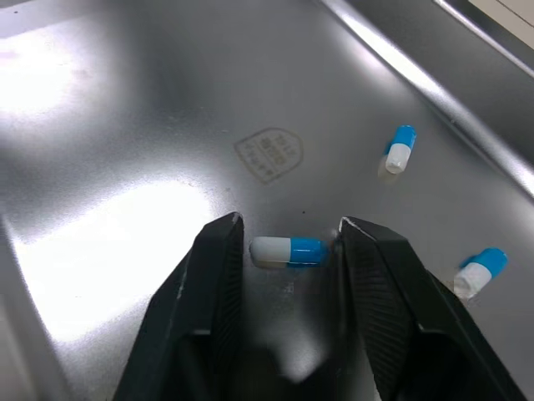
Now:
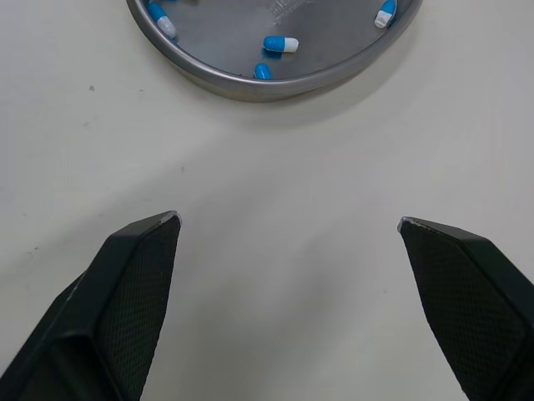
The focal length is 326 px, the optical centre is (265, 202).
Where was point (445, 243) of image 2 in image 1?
on the gripper
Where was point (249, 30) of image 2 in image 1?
out of view
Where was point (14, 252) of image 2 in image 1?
out of view
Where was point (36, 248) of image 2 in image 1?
out of view
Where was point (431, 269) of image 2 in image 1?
on the gripper
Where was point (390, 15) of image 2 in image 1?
out of view
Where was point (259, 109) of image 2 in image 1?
out of view
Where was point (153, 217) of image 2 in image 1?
on the gripper
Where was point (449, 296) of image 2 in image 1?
on the gripper
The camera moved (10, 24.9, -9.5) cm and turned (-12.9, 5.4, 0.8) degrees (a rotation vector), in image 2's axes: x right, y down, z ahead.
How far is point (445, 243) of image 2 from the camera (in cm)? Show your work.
Same point in image 1: it moves with the camera, so can't triangulate
Estimated depth ≈ 7.8 cm
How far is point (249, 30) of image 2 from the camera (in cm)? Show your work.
Same point in image 1: out of view, so can't triangulate
Estimated depth ≈ 17.8 cm
